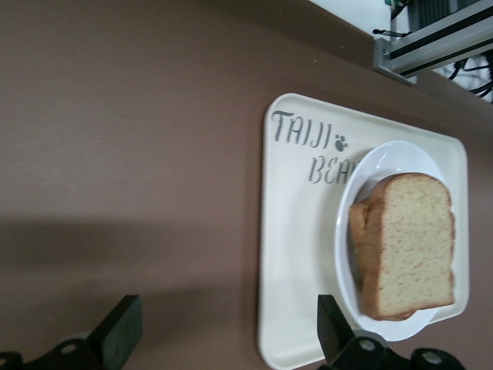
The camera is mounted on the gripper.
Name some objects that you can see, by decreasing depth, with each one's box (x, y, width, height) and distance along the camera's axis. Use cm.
1. white plate: [334, 141, 111, 200], 34.7 cm
2. white rectangular tray: [258, 94, 211, 275], 31.5 cm
3. bread slice: [350, 173, 104, 147], 29.2 cm

